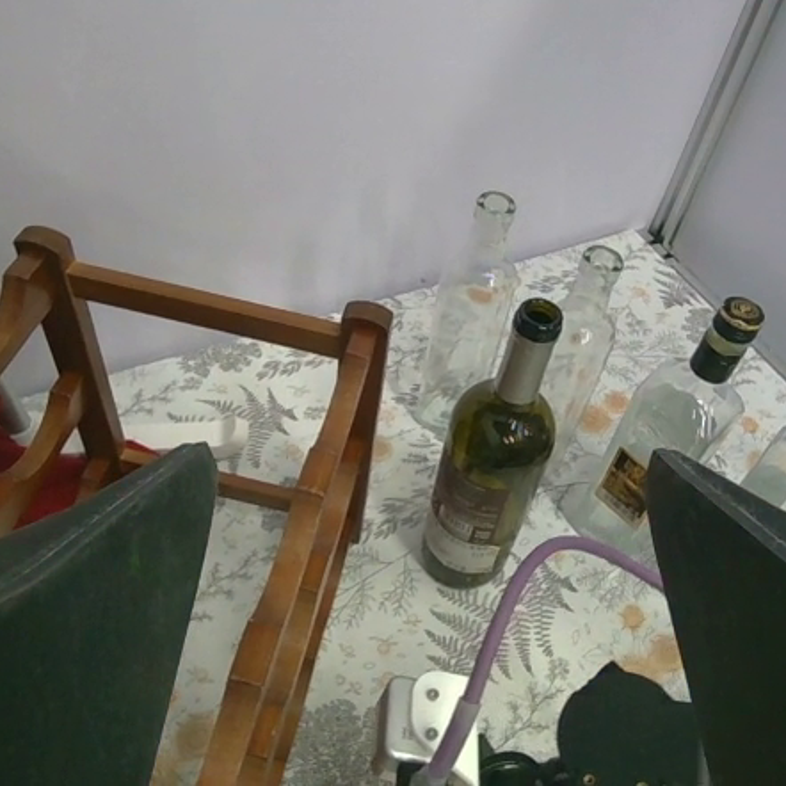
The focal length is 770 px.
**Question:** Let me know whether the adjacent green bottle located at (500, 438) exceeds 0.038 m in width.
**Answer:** yes

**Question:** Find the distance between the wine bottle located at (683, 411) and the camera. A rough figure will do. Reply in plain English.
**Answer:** Roughly 0.53 m from the viewpoint.

